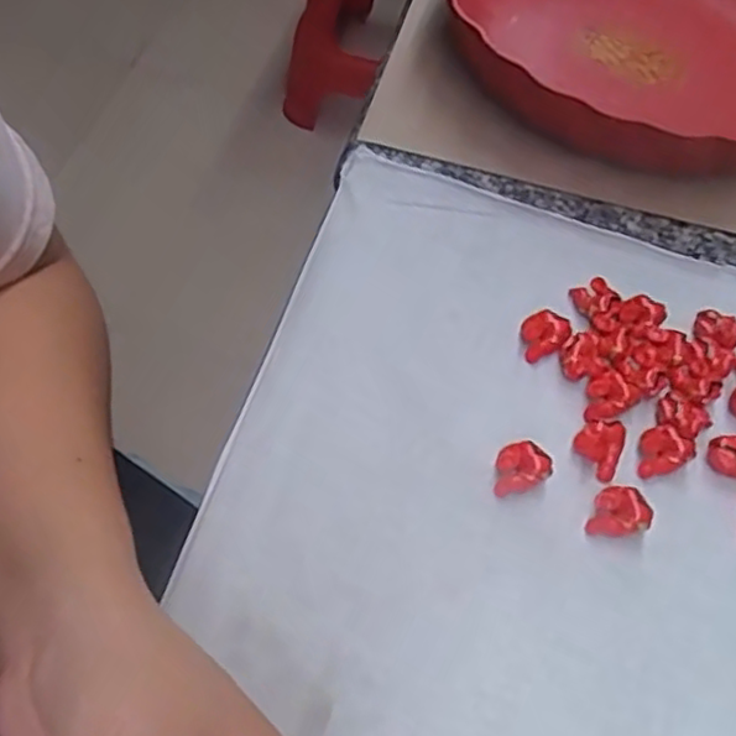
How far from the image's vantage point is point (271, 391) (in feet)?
1.05

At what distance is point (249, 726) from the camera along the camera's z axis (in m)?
0.20

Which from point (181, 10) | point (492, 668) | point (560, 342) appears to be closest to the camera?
point (492, 668)

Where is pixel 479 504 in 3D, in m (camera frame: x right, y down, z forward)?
(0.043, 0.052, 0.300)

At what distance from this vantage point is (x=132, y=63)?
165.9 centimetres

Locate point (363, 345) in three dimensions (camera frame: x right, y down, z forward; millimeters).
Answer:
(-2, -10, 338)

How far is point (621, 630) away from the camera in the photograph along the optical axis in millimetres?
276

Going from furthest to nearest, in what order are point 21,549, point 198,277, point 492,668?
point 198,277, point 492,668, point 21,549

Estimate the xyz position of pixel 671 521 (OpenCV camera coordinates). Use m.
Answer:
(0.118, 0.059, 0.305)

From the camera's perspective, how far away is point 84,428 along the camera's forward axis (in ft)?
0.93

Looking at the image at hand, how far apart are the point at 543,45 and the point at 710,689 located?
1.208ft

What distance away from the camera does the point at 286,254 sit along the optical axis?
65.35 inches

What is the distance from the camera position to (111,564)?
228 mm

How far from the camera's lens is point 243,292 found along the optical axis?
1736 millimetres

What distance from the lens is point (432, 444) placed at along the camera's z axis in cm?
31.2

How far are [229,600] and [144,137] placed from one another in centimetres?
159.9

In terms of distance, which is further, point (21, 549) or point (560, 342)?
point (560, 342)

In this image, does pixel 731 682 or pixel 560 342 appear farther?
pixel 560 342

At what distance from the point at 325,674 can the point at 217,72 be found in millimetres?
1517

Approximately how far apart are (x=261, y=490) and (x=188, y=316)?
1.56m

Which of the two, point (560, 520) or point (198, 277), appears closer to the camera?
point (560, 520)

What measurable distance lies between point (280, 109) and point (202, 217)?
32.0cm

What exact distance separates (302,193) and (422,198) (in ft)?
4.02
